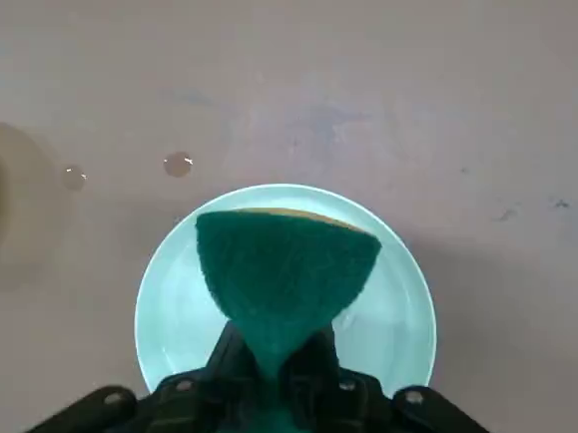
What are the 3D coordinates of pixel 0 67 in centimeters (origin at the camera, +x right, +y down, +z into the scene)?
(-19.2, -9.9, 26.4)

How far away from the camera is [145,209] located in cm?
25.7

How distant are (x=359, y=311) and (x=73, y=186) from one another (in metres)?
0.21

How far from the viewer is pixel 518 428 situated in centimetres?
23.7

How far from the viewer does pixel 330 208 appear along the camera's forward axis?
233mm

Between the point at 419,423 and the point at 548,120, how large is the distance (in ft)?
0.70

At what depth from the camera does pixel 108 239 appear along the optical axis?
0.859 ft

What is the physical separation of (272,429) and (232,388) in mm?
26

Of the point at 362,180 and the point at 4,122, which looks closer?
the point at 362,180

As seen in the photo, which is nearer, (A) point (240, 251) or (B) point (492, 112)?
(A) point (240, 251)

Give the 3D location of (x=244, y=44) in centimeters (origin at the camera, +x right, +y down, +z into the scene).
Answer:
(-2.8, -10.8, 24.4)

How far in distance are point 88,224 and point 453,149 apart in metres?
0.24

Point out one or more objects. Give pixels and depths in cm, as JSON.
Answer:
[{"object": "sponge", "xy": [284, 265], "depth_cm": 11.9}]

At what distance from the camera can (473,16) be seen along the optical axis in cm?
22.7

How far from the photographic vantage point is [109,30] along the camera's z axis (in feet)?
0.83

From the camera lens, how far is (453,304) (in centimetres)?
23.7

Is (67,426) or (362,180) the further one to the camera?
(362,180)

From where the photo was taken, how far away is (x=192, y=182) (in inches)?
9.95
